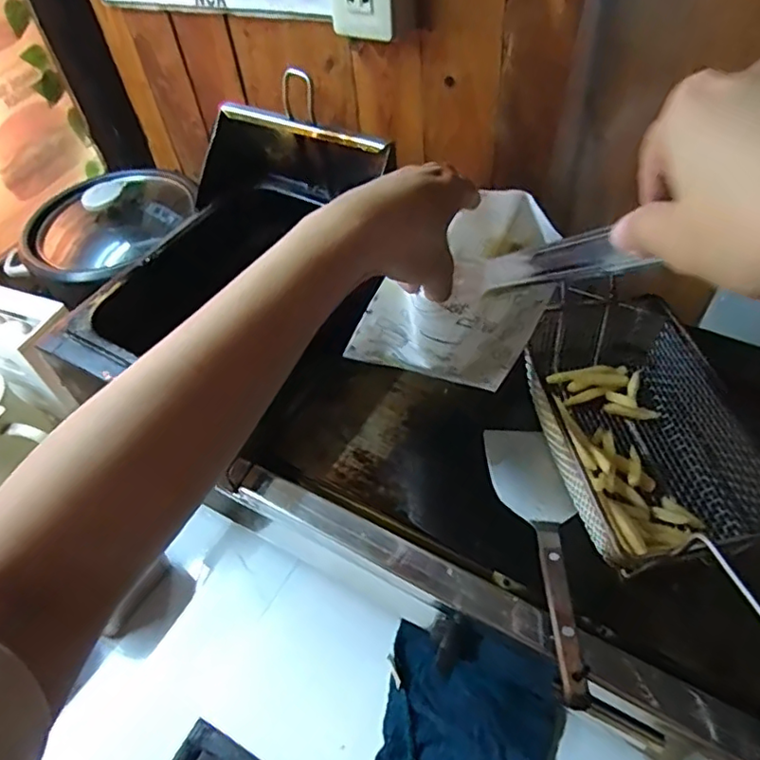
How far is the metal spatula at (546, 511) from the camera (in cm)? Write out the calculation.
Edges: (495, 431), (588, 706)
Actual size ≈ 20.5 cm
Size in the image = √((588 − 495)² + (706 − 431)²) = 290 px
Focal length ≈ 590 px
Distance from the camera = focal length × actual size / size in the image = 590 × 20.5 / 290 = 41.7 cm
